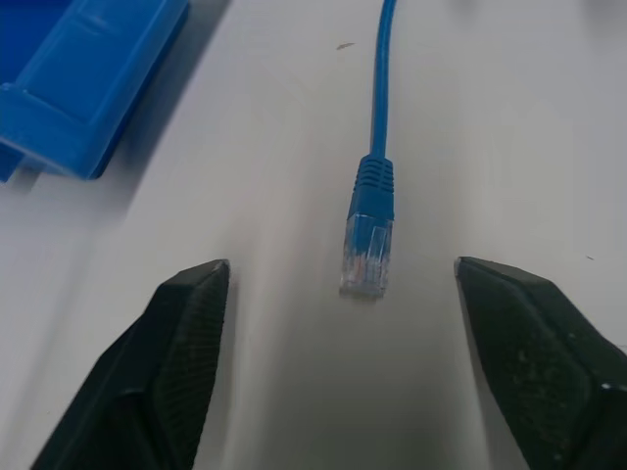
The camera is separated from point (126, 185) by 0.136m.
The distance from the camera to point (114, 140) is 0.141m.
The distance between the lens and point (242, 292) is 0.111m.
